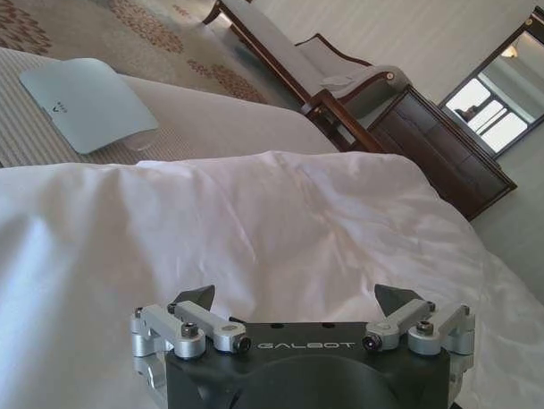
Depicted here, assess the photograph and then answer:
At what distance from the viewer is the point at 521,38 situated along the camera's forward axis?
2763mm

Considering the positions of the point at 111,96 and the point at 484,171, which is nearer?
the point at 111,96

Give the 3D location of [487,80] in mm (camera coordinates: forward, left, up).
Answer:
(2907, -1791, 1033)

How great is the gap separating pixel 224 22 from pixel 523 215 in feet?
11.318

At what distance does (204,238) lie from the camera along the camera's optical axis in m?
0.314

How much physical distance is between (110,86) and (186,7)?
10.372 ft

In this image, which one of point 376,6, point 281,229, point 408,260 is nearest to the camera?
point 281,229

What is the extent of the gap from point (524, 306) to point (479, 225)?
2322 mm

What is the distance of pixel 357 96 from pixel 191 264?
2765 millimetres

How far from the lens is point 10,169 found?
0.236m

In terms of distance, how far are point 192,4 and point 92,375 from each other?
12.959 ft

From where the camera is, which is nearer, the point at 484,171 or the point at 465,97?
the point at 484,171

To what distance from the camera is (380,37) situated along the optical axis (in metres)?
3.264

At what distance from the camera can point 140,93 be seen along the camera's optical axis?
2.691 ft

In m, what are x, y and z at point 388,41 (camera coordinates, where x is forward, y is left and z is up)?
(3.241, -1.069, 1.495)

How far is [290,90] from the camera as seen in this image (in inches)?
122.55

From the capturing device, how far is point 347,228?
0.636 meters

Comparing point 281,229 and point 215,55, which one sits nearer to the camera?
point 281,229

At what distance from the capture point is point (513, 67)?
2.812 meters

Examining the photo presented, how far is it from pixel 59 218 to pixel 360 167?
724mm

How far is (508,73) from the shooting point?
2834 millimetres

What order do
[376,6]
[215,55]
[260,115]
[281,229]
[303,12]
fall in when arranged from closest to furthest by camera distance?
[281,229], [260,115], [215,55], [376,6], [303,12]

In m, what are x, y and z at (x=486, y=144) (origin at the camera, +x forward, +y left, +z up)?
(2.968, -1.826, 0.509)
